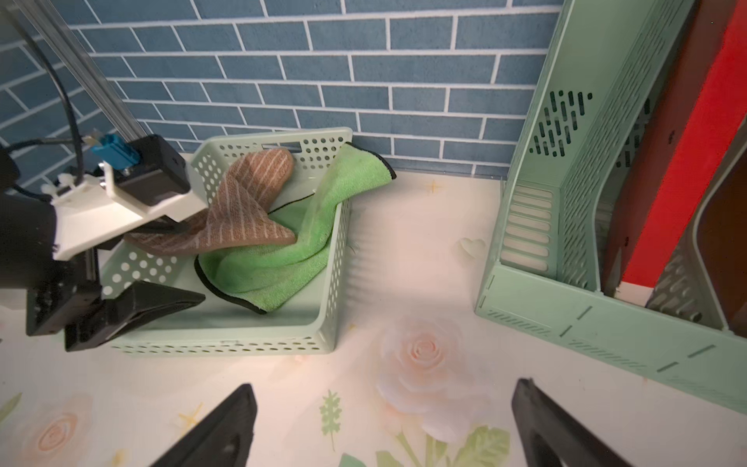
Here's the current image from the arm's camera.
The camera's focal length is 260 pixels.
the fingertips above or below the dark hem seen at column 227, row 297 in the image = below
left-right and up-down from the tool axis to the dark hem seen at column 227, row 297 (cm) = left by 18.7, then down by 11.7
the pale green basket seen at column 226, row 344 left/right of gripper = left
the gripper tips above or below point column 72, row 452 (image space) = above
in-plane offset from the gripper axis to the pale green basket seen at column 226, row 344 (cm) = left by 15.0, then down by 11.4
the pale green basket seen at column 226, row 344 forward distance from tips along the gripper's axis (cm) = 12.5
